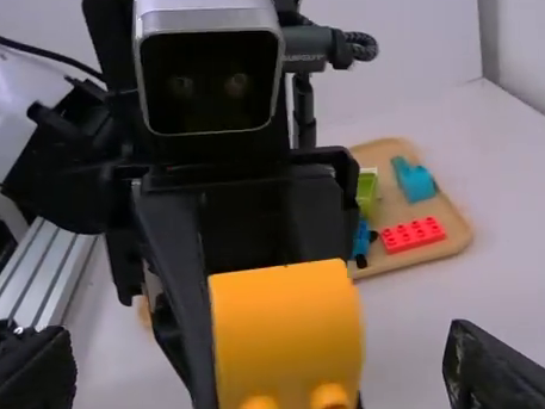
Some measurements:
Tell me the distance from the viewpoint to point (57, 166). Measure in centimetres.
23.8 cm.
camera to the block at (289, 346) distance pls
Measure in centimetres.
9.8 cm.
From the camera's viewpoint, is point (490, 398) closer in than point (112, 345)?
Yes.
